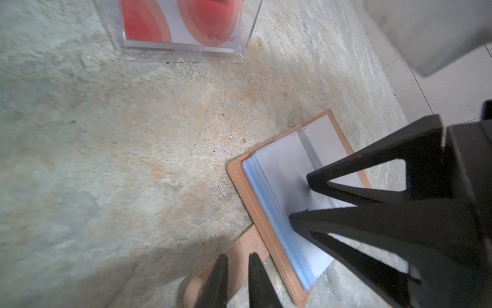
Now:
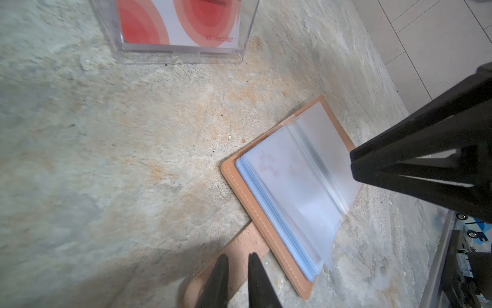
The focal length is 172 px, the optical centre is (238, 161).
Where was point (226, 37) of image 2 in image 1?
[228, 36]
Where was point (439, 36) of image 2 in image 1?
[437, 42]
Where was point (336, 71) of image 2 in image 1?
[335, 73]
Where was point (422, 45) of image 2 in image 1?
[420, 49]
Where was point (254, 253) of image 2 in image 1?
on the gripper
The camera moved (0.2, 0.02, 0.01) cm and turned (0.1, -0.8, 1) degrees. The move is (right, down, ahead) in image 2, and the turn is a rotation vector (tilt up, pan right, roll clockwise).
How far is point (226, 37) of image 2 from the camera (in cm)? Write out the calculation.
In image 1: (228, 36)
Lens distortion: small, but non-square pixels can throw off triangulation
Estimated depth ≈ 14.6 cm
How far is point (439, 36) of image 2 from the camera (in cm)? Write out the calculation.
In image 1: (437, 42)
Lens distortion: small, but non-square pixels can throw off triangulation
Estimated depth ≈ 46.0 cm
